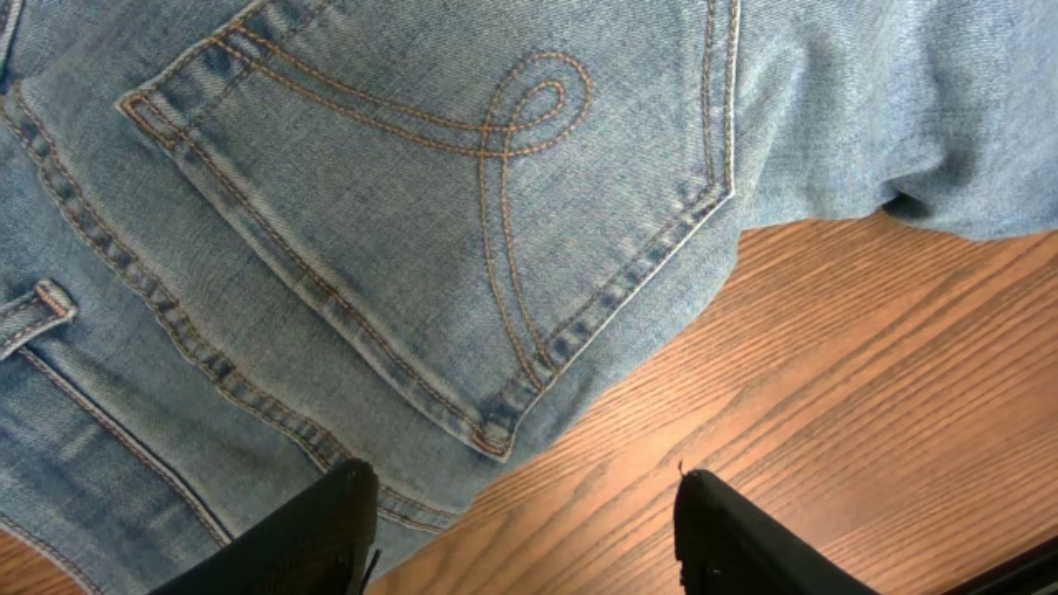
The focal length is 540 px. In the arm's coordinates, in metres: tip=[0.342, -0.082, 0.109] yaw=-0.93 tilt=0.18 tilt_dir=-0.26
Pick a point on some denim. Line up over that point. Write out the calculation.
Denim: pixel (376, 214)
Where the gripper would land: (487, 288)
Error right in the image: about -0.038 m
Error up in the image: about 0.027 m
Image right, in the arm's axes = (cos(yaw), sin(yaw)) = (cos(-0.93), sin(-0.93)) = (0.598, -0.802)
Image up, in the arm's axes = (-sin(yaw), cos(yaw)) = (0.802, 0.598)
Move = error right * image right + error up * image up = -0.038 * (0.598, -0.802) + 0.027 * (0.802, 0.598) = (-0.001, 0.047) m
New position = tip + move = (0.342, -0.082) + (-0.001, 0.047) = (0.341, -0.035) m
Length of the move = sqrt((-0.001)^2 + 0.047^2) = 0.047 m
Lined up before the move (within 0.02 m)? 0.047 >= 0.02, so no
